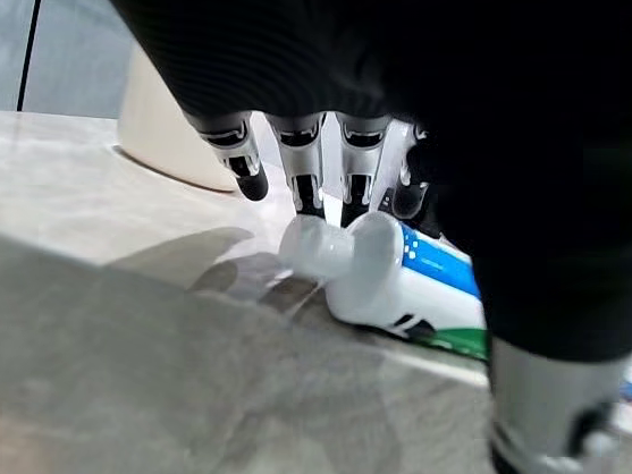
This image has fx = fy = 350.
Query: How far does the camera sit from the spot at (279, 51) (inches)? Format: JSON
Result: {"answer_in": 3}
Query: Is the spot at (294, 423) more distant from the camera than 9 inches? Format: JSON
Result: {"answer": false}
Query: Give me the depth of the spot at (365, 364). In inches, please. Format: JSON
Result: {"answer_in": 5}
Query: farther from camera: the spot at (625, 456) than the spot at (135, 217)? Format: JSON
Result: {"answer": true}
